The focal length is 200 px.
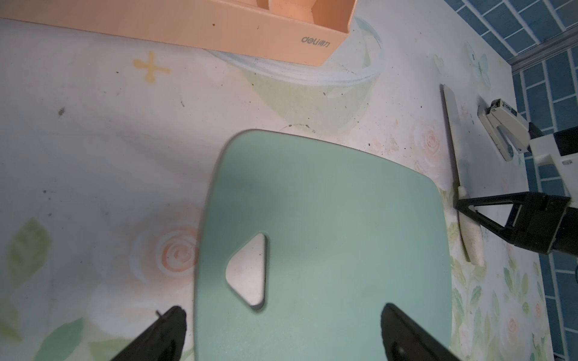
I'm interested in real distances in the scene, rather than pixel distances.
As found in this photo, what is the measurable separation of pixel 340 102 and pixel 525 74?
28.97 inches

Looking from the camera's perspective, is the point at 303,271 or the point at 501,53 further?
the point at 501,53

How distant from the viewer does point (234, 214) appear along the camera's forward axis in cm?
16.5

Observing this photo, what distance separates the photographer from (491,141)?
0.433 metres

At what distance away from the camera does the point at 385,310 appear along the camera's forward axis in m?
0.088

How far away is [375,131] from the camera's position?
259 mm

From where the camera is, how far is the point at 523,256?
44.1cm

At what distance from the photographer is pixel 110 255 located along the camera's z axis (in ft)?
0.418

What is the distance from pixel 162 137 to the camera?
0.148 metres

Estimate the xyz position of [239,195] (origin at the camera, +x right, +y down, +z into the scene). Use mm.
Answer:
(-37, 5, 168)

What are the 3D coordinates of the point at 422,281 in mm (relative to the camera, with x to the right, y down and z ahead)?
(180, 113, 264)

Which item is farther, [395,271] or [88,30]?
[395,271]

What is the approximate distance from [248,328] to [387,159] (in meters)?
0.235

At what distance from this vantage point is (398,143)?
280 millimetres

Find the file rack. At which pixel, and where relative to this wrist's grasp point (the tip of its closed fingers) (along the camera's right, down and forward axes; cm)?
[219, 28], offset (-4.8, -16.1, 5.4)

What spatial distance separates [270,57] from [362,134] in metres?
0.134

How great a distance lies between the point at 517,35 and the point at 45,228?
0.930 metres
